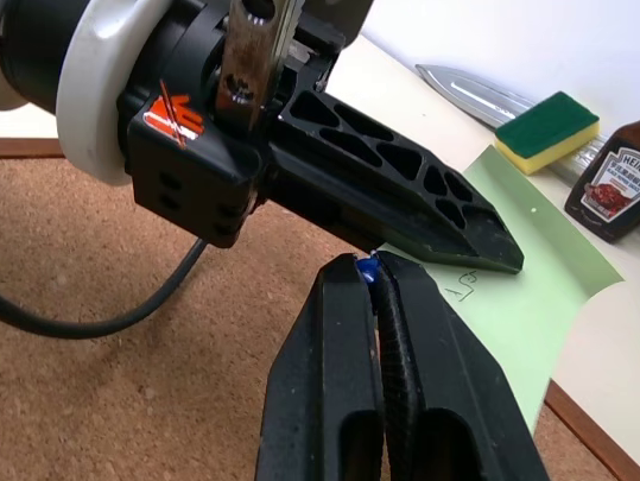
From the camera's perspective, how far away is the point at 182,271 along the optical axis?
0.22m

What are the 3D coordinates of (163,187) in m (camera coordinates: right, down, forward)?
(-0.039, -0.013, 0.116)

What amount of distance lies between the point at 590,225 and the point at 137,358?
1.494 ft

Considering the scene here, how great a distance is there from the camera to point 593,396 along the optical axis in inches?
10.57

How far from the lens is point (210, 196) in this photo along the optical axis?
0.368 ft

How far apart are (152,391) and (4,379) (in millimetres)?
49

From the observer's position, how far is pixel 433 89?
27.45 inches

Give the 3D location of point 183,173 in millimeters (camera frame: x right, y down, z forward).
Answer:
(-32, -16, 108)

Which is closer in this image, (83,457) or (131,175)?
(131,175)

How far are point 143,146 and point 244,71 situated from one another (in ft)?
0.10

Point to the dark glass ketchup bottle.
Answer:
[629, 177]

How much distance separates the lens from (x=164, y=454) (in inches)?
6.20

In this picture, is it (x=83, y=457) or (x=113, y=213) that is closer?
(x=83, y=457)

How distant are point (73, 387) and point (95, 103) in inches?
4.30

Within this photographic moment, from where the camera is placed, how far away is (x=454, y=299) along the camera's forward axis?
0.390 feet

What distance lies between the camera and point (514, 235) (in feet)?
0.46

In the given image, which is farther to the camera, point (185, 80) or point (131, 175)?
point (131, 175)

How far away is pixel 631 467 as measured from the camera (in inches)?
8.94

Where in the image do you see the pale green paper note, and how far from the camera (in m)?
[532,286], 0.129 m
